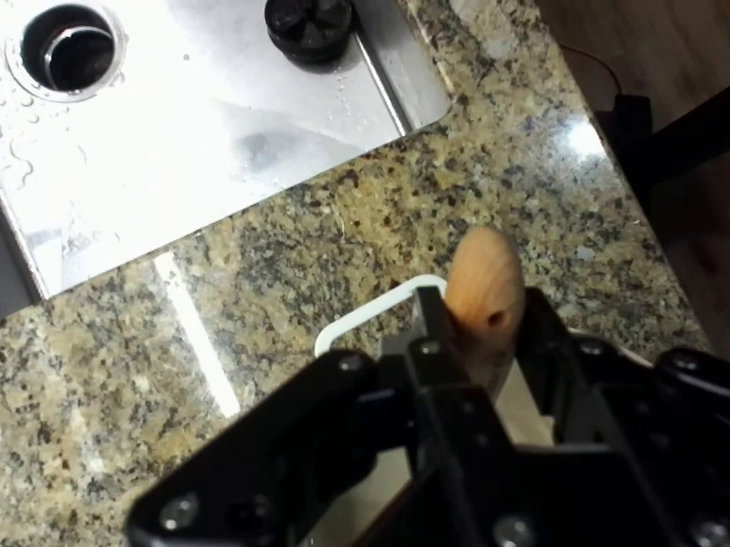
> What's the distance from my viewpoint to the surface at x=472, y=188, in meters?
0.397m from the camera.
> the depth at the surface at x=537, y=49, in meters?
Maybe 0.407m.
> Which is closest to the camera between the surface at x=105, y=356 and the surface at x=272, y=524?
It looks like the surface at x=272, y=524 is nearer.
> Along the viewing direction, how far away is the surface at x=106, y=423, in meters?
Depth: 0.379m.
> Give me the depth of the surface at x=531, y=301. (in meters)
The surface at x=531, y=301 sits about 0.159m away.
